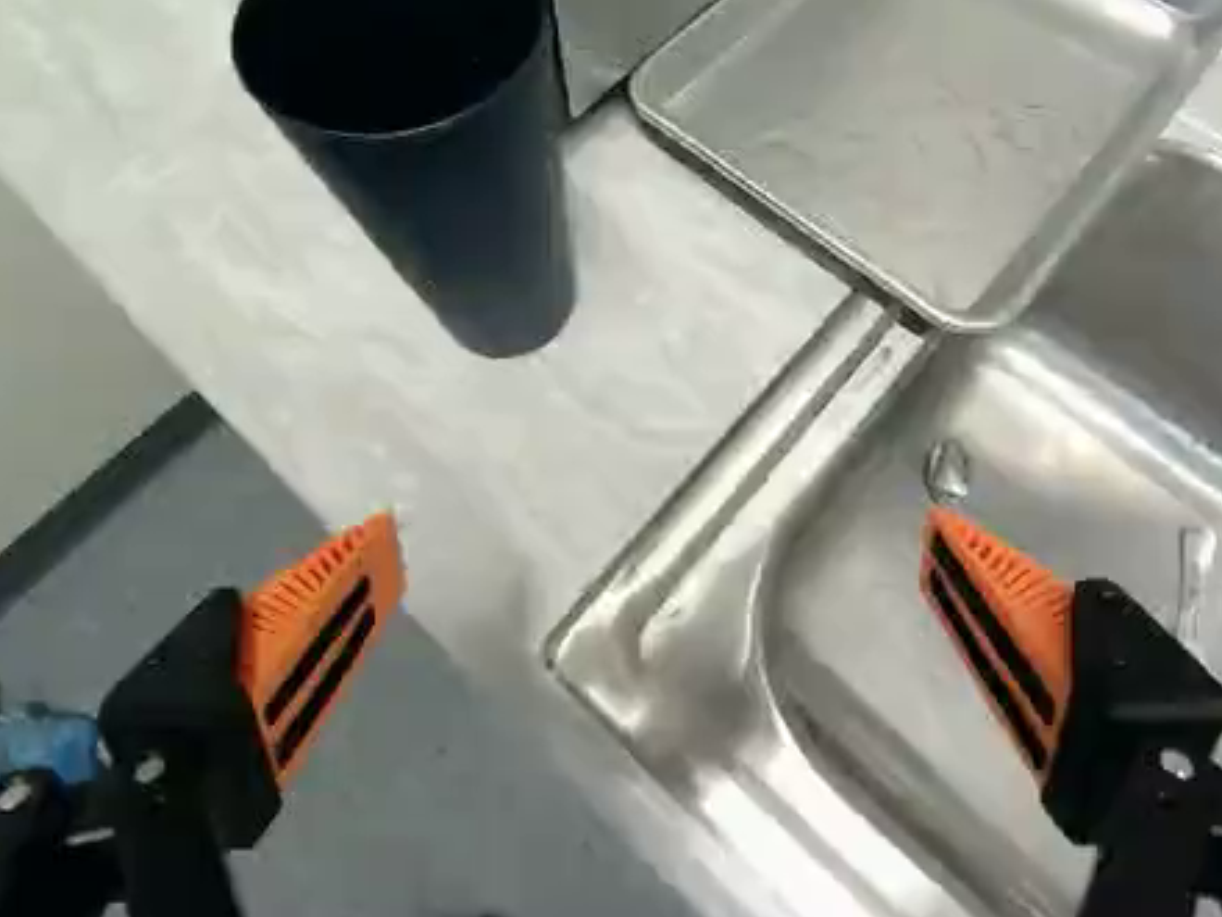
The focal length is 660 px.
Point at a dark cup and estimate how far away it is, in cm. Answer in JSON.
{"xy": [392, 40], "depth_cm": 22.6}
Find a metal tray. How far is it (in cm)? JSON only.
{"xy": [937, 81], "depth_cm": 38.7}
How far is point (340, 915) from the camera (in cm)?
85.6
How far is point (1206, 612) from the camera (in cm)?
47.1
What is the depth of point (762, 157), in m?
0.363
